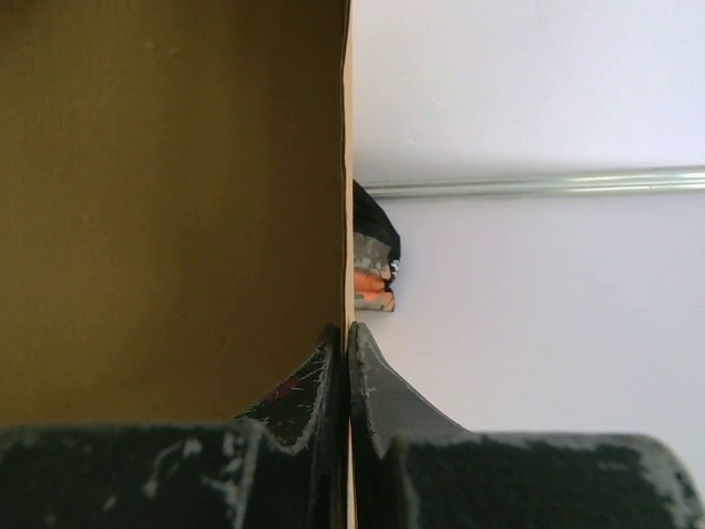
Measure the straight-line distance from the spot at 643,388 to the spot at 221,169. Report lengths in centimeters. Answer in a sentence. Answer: The vector from the spot at 643,388 to the spot at 221,169 has a length of 71.6 centimeters.
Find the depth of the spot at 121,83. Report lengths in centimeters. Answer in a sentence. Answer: The distance from the camera to the spot at 121,83 is 19.0 centimeters.
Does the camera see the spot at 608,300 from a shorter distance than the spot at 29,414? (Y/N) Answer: N
